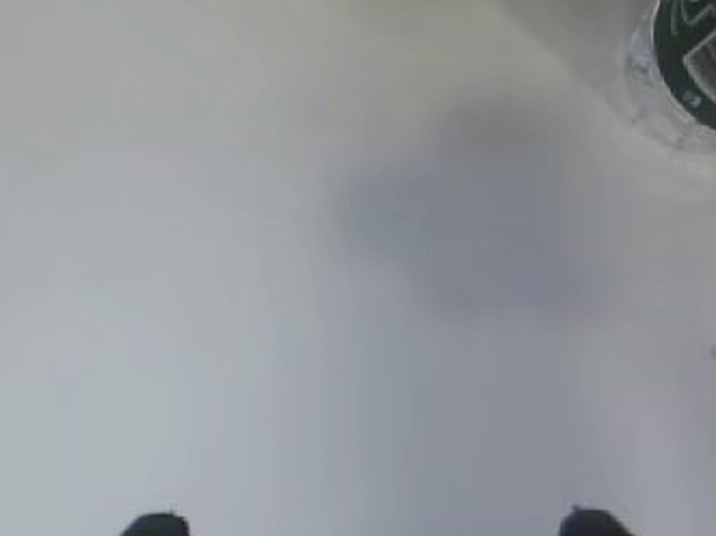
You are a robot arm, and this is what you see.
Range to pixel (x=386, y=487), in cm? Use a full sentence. From the viewpoint of this photo, pixel (x=386, y=487) is 32.0 centimeters away.
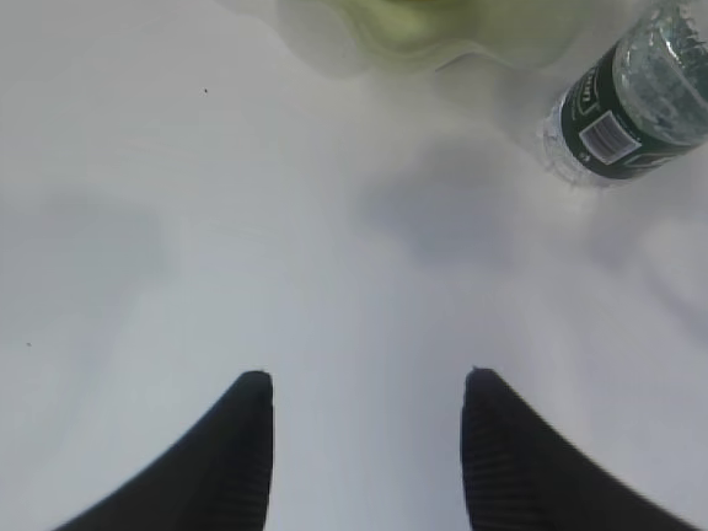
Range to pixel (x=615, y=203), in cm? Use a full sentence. From the viewpoint of this photo, pixel (x=615, y=203) is 33.9 centimeters away.
